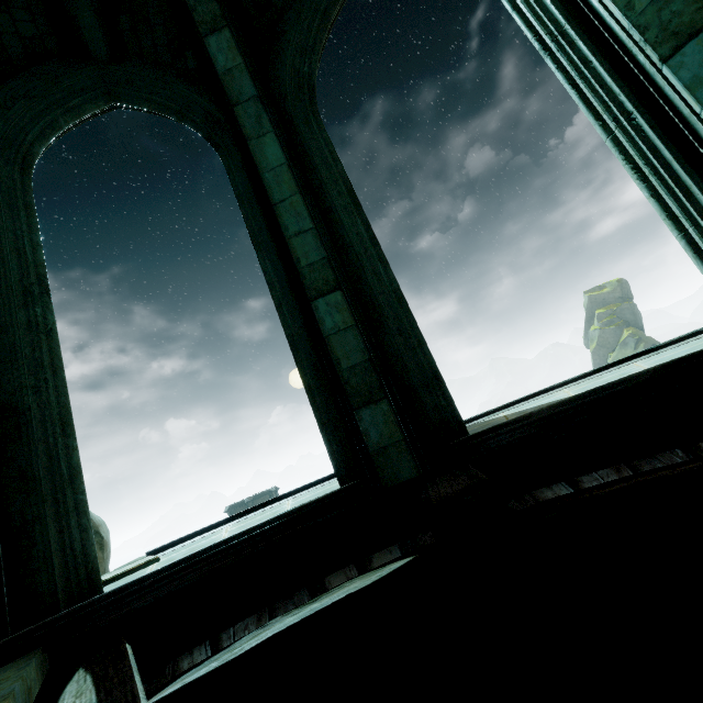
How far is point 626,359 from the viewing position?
5.74m

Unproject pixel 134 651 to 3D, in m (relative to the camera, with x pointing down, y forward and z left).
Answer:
(2.13, 2.49, 1.53)

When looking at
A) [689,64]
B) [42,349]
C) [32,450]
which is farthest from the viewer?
[42,349]

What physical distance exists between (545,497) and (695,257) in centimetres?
213

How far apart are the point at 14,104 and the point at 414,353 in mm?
5316

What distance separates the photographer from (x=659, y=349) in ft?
18.0

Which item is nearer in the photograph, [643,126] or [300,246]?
[643,126]

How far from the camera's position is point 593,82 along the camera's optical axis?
9.57ft

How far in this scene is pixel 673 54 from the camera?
2260 mm

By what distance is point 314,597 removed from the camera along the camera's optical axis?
2.67m

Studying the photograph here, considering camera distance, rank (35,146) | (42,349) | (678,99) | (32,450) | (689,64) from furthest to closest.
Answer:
1. (35,146)
2. (42,349)
3. (32,450)
4. (678,99)
5. (689,64)

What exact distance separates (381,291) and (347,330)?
2.18 ft

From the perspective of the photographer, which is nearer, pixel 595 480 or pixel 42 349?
pixel 595 480

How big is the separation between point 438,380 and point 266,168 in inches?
120

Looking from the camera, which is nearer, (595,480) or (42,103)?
(595,480)

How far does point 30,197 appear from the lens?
3900mm

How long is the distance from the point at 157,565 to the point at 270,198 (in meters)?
4.31

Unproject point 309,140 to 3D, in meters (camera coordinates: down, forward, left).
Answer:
(-2.60, 4.32, 0.52)

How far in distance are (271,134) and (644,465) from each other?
4.78 meters

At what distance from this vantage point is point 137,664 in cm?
247

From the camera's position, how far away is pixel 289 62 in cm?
448

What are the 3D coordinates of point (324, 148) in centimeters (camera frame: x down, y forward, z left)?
(-250, 433, 33)

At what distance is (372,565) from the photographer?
9.34 ft
